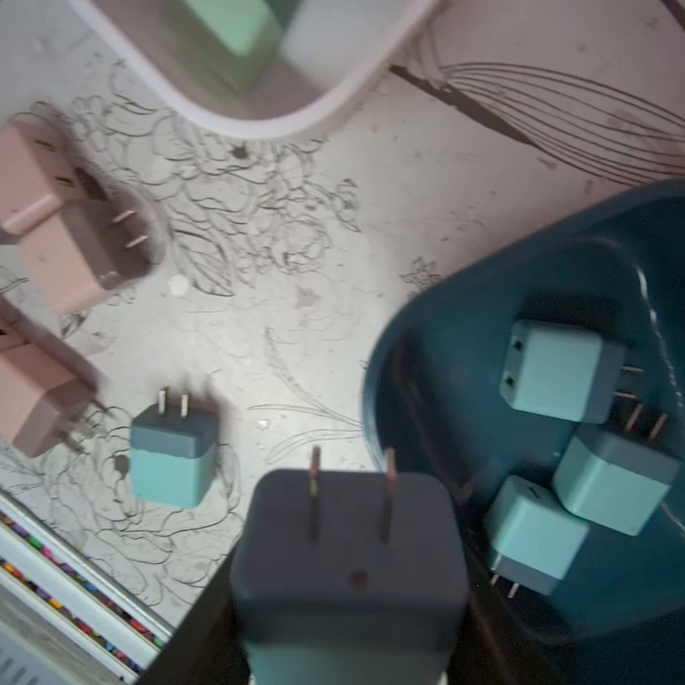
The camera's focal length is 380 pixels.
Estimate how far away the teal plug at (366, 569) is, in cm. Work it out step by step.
Physical span ≈ 4.1 cm
Opposite edges: (230, 569), (466, 569)
Span in pixels = 466 - 230 = 236 px
Distance from the camera = focal length * physical span / span in pixels = 380 * 4.1 / 236 = 6.6 cm
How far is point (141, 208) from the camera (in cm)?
20.7
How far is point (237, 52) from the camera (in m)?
0.163
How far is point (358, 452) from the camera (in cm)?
22.9
